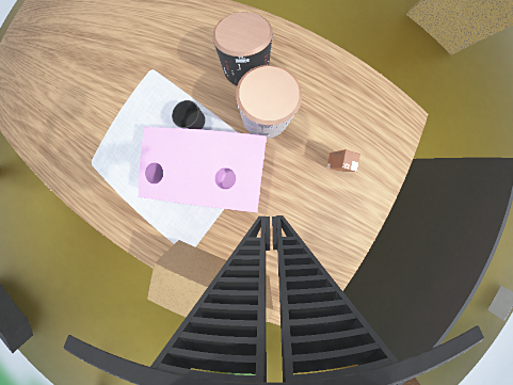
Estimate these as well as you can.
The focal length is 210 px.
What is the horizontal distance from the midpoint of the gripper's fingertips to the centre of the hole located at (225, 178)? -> 5.0 cm.
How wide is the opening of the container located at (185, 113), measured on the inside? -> 3.8 cm.
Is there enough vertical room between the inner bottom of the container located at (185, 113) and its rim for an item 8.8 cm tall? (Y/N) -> N.
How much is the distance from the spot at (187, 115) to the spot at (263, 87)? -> 15.7 cm.
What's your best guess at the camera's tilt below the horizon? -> 84°.
